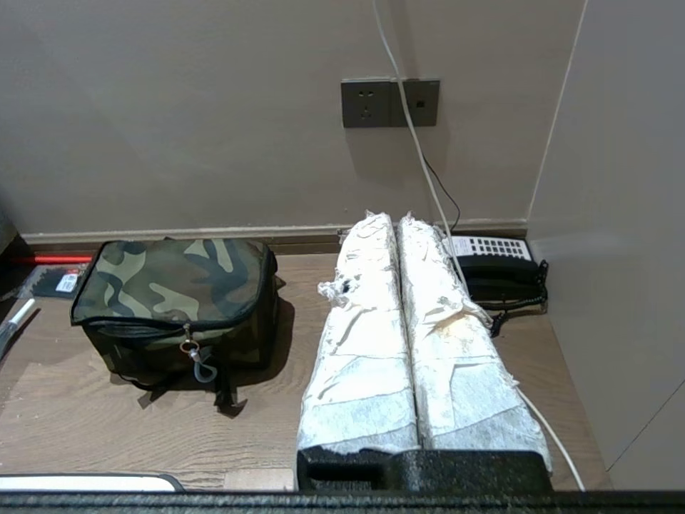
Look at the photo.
the depth at the bag at x=171, y=285, in cm? Roughly is fine. Answer in JSON.

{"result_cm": 79}

Say the depth of the spot at x=432, y=135. Use cm. Roughly is fine. Answer in JSON.

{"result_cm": 88}

depth check: the spot at x=617, y=358 vs the spot at x=414, y=86, which is farther
Answer in JSON.

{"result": "spot at x=414, y=86"}

From where this photo was taken, how far away is the spot at x=521, y=224, in cm? Roughly is fine. Answer in JSON.

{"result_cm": 102}

Range to the spot at x=162, y=112, in cm? Roughly is fine. Answer in JSON.

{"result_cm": 86}

So how far away from us is the spot at x=236, y=265 in this picture, in cm? Roughly is fine. Answer in JSON.

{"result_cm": 82}

Please tell me the depth of the spot at x=51, y=79 as seen from the camera. Use cm. Roughly is fine. Answer in JSON.

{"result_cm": 82}

The spot at x=51, y=79 and the bag at x=171, y=285: distance, in cm? Roughly is fine. Answer in JSON.

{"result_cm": 42}

